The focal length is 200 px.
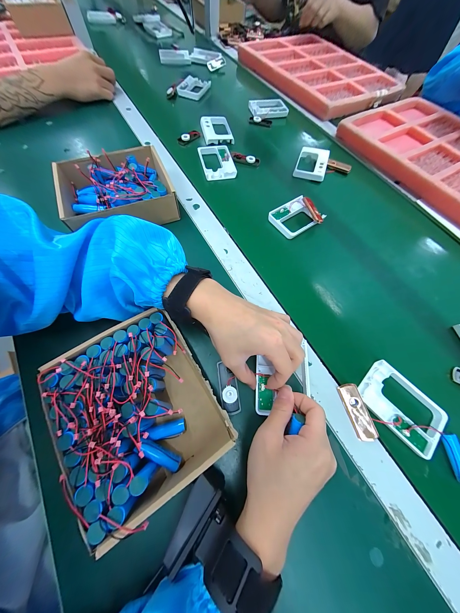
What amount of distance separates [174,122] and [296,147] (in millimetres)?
706

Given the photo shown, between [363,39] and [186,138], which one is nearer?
[186,138]

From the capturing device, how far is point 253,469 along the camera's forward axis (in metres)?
0.177

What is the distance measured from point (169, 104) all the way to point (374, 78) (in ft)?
2.559

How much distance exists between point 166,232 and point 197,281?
0.230ft

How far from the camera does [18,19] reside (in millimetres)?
558

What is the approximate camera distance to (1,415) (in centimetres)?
29.7

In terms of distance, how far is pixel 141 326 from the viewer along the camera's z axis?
22.1 cm

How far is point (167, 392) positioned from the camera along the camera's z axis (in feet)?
0.787

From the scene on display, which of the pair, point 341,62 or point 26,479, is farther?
point 341,62

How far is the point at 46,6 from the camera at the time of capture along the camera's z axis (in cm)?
54.9

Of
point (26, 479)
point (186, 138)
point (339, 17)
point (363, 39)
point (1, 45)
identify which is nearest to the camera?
point (26, 479)

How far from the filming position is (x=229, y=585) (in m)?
0.135

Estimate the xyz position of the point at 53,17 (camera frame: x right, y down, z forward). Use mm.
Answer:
(-504, -828, 558)

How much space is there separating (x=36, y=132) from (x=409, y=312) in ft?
2.775

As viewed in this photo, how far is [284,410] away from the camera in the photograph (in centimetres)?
20.4

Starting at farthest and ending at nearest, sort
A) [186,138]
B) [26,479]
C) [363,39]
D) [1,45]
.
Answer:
[363,39], [1,45], [186,138], [26,479]

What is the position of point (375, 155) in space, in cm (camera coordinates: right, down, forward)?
(33.6, -34.9, 45.2)

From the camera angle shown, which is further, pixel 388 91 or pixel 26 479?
pixel 388 91

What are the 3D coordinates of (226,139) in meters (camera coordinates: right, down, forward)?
(-0.008, -0.393, 0.461)

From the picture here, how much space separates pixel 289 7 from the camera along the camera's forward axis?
834 mm

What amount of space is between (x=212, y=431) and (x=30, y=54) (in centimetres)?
99.3

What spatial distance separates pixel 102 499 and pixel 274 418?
16.1 cm
